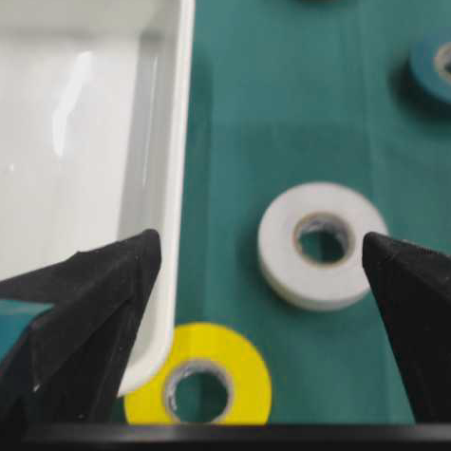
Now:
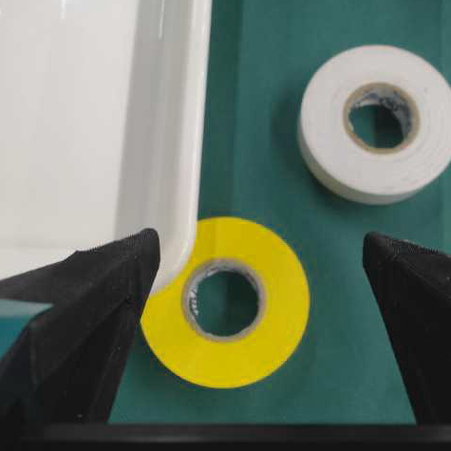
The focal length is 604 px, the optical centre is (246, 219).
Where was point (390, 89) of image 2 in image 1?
[330, 216]
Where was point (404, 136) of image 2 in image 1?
[344, 252]
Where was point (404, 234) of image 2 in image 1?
[350, 336]
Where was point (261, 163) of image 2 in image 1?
[228, 280]
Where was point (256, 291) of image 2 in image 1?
[225, 387]
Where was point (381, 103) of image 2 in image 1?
[324, 229]
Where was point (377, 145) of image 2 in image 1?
[323, 261]
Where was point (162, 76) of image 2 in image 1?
[145, 212]
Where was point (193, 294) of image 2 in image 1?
[171, 393]
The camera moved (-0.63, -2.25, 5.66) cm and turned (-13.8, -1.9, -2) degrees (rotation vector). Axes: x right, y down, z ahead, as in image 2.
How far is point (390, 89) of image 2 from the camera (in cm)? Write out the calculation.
In image 1: (330, 216)
Lens distortion: small
With the camera's turn undone = (330, 216) rotated by (13.8, 1.9, 2) degrees = (356, 71)
Shift in x = 356 − 390 = -34 px
Pixels from centre = 356 − 246 = 110 px
Depth = (focal length × move right − pixels from centre × move ahead) / shift = (604 × (-0.63) − 110 × 5.66) / (-34) = (-380.52 − 622.6) / (-34) = -1003.12 / (-34) = 29.5 cm
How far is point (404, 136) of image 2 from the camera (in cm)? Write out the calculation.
In image 1: (344, 252)
Lens distortion: small
With the camera's turn undone = (344, 252) rotated by (13.8, 1.9, 2) degrees = (368, 109)
Shift in x = 368 − 404 = -36 px
Pixels from centre = 368 − 246 = 122 px
Depth = (focal length × move right − pixels from centre × move ahead) / shift = (604 × (-0.63) − 122 × 5.66) / (-36) = (-380.52 − 690.52) / (-36) = -1071.04 / (-36) = 29.8 cm
